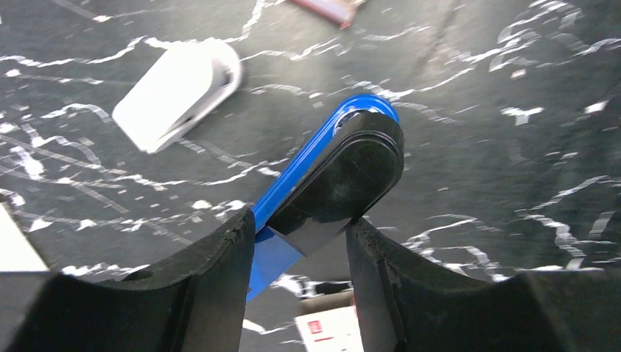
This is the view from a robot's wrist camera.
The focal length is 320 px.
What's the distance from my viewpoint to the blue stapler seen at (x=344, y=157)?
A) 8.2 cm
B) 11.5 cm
B)
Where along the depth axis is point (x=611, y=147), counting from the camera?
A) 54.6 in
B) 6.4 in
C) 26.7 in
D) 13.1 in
B)
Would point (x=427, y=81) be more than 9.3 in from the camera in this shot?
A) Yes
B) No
B)
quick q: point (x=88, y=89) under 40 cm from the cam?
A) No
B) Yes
B)
